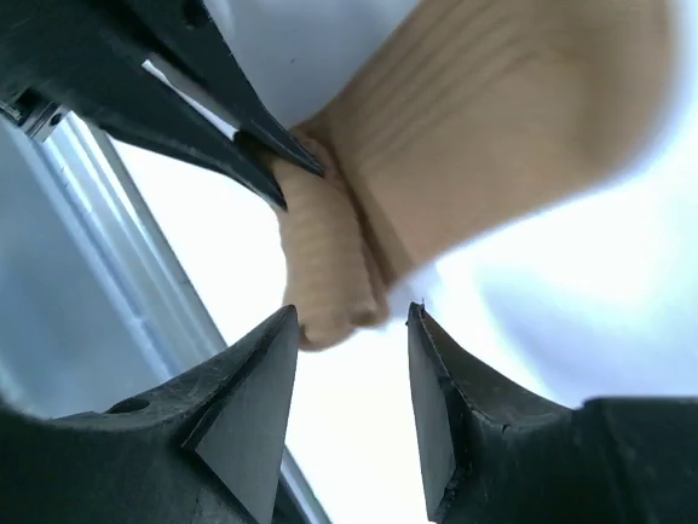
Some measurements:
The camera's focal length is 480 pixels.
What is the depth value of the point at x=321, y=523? Approximately 344 millimetres.
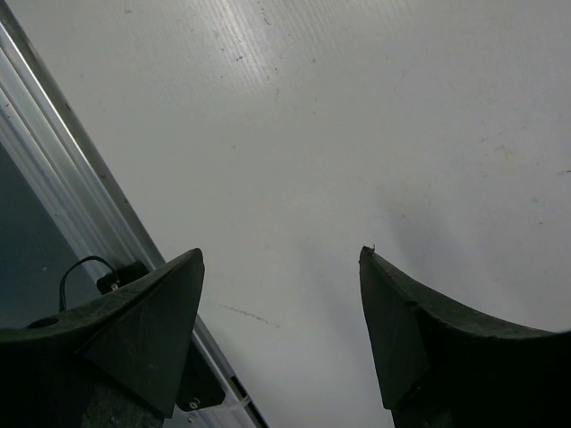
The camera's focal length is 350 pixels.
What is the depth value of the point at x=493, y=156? Approximately 269 millimetres.
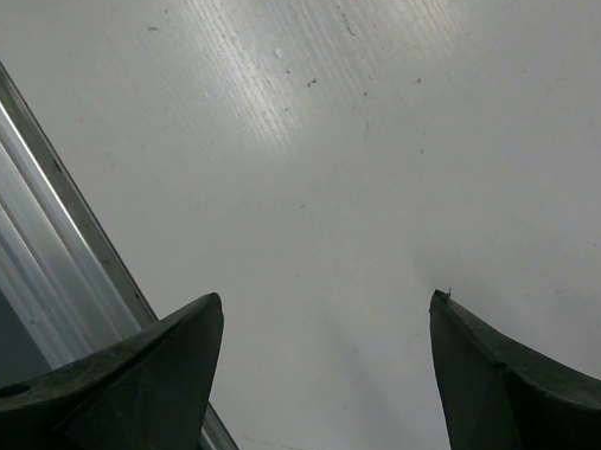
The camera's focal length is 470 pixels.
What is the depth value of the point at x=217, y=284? Approximately 323 millimetres.
